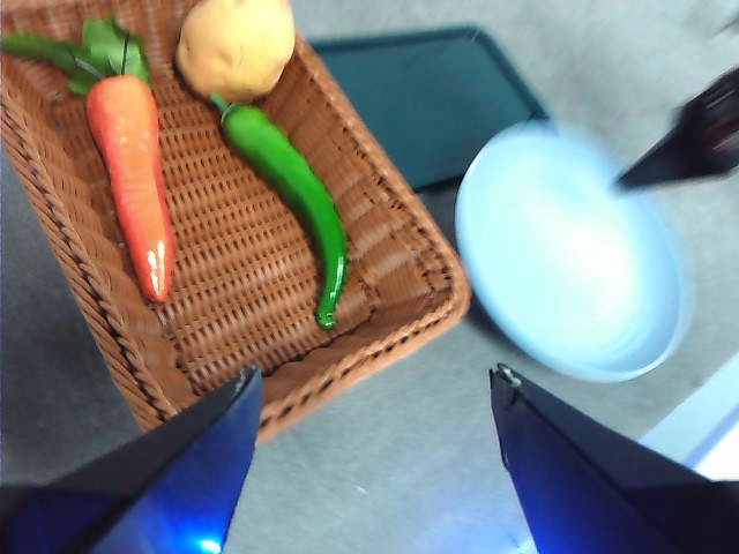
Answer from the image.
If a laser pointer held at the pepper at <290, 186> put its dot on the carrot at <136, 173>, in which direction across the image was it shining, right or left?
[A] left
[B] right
[A]
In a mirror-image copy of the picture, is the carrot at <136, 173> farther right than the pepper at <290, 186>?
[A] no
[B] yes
[B]
